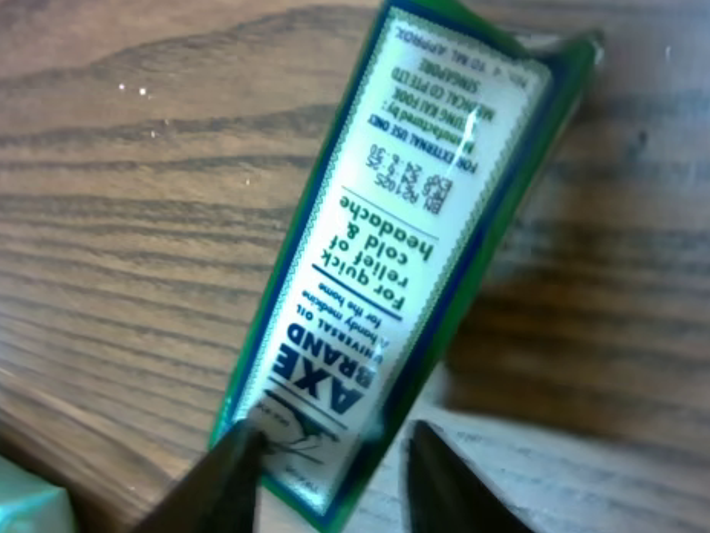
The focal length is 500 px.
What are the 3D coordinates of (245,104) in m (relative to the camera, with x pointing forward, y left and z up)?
(0.108, 0.024, 0.036)

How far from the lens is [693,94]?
0.08 meters

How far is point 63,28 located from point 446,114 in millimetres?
109

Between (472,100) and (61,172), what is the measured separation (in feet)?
0.38

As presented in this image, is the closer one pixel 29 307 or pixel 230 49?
pixel 230 49

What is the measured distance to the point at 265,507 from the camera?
0.435ft

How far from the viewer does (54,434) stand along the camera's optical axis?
6.27 inches

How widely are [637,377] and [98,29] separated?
0.462 feet

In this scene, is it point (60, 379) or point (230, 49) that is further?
point (60, 379)

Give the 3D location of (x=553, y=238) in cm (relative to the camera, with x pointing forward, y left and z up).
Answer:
(9.2, -3.6, 0.5)

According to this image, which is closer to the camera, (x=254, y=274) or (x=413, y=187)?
(x=413, y=187)

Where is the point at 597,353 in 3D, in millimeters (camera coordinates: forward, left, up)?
(94, -45, -16)

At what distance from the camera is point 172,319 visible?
0.13 metres

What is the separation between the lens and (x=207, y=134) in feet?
0.37

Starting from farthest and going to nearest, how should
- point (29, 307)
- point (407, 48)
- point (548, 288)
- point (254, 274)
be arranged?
point (29, 307), point (254, 274), point (548, 288), point (407, 48)

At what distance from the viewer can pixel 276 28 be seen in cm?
10.2

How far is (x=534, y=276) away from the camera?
3.74 inches

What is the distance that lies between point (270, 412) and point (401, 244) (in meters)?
0.04

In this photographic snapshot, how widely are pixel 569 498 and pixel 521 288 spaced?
0.04 meters

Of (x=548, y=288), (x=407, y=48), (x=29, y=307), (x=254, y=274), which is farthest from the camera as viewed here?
(x=29, y=307)

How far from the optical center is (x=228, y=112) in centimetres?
11.0

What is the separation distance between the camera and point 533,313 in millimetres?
97

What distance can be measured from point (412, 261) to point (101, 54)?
99 millimetres
